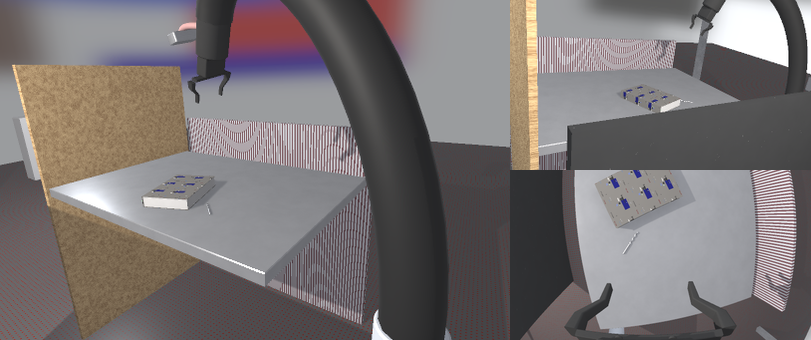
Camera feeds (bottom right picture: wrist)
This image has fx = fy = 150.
Q: Give me the range from the camera to the spot at pixel (x=621, y=206).
A: about 35.9 centimeters
Q: What's the z-distance of the book @ (x=638, y=190) from the camera?
A: about 36.0 centimeters
Q: Tell me the distance from the camera to the spot at pixel (x=580, y=284).
A: about 101.7 centimeters
Q: Guess how far the spot at pixel (x=640, y=301) is from the lens.
A: about 45.0 centimeters
Q: I'd like to know the distance between the book @ (x=638, y=190) and the spot at pixel (x=737, y=206).
A: about 34.8 centimeters
